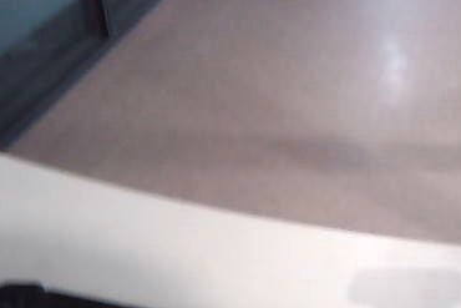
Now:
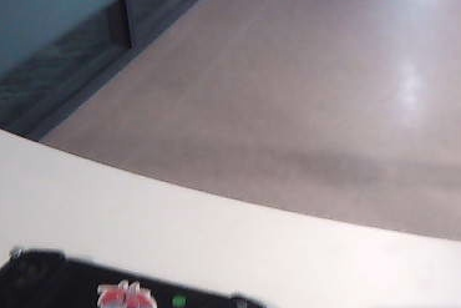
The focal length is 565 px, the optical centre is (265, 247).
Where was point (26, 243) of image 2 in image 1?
[0, 276]
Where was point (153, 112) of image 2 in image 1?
[134, 105]
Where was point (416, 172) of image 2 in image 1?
[406, 155]
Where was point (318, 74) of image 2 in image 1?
[301, 57]
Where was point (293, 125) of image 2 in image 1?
[278, 112]
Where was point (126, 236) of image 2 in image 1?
[109, 258]
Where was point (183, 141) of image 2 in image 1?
[167, 133]
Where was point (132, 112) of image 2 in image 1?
[112, 106]
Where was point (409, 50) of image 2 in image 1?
[393, 28]
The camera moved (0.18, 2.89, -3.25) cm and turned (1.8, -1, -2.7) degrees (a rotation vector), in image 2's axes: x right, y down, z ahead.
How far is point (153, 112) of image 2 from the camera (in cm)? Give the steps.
Same point in image 1: (134, 105)
Lens distortion: small
Without the rotation = (134, 105) rotated by (-1.8, 1, 2.7) degrees = (152, 119)
Parallax in y = 119 - 112 = 7 px, too small to triangulate
Depth ≈ 193.0 cm
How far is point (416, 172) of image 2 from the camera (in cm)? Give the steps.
Same point in image 1: (406, 155)
Lens distortion: small
Without the rotation = (406, 155) rotated by (-1.8, 1, 2.7) degrees = (420, 180)
Parallax in y = 180 - 172 = 8 px, too small to triangulate
Depth ≈ 171.0 cm
